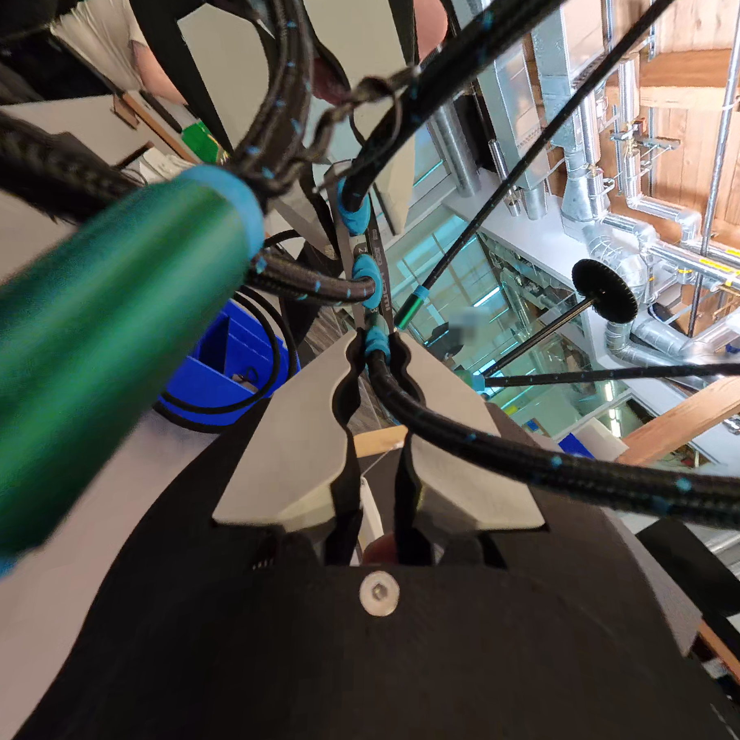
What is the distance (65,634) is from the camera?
0.809ft

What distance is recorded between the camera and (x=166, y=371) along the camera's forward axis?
0.146 ft

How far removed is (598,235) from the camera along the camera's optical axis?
2.914 metres

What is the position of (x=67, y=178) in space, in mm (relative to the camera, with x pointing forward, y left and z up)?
(45, 40, 25)

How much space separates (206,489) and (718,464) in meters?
4.243

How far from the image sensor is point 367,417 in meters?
3.502

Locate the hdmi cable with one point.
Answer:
(495, 446)

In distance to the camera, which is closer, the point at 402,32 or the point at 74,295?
the point at 74,295

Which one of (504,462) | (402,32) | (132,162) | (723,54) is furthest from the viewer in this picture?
(723,54)

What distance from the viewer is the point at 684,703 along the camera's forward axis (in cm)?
4.2

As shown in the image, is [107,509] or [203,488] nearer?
[203,488]

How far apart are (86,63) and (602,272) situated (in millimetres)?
2552

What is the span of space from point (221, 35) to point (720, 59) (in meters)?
3.241

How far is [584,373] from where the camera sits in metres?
0.258

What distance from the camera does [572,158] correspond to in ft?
8.795

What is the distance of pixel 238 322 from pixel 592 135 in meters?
3.009

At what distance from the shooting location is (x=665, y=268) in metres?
2.982

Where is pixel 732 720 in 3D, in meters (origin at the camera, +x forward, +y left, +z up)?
(0.892, -1.012, -0.974)
